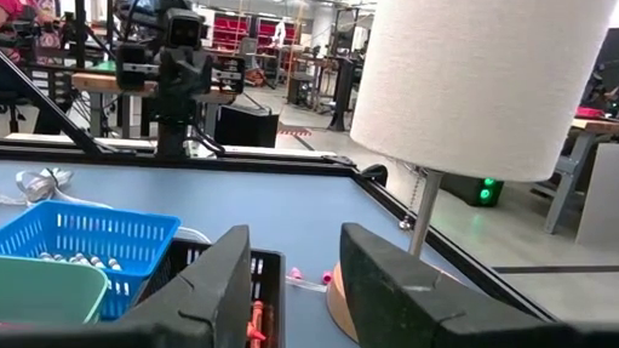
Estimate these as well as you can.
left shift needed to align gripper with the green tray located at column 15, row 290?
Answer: Yes.
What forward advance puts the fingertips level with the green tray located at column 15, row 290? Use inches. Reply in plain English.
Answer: It's 6.7 inches.
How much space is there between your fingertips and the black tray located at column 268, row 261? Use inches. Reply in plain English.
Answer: Around 10.7 inches, I'd say.
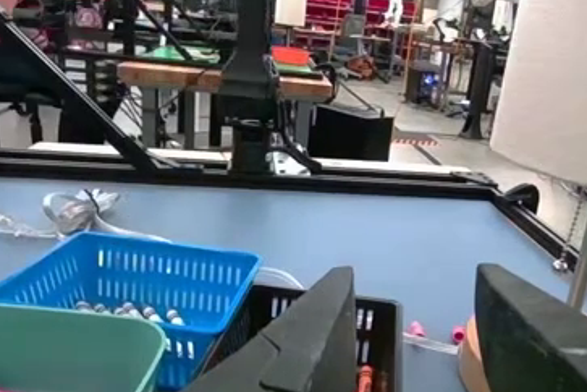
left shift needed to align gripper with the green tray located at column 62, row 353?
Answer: Yes.
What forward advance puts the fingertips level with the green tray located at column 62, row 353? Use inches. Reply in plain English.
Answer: It's 6.7 inches.
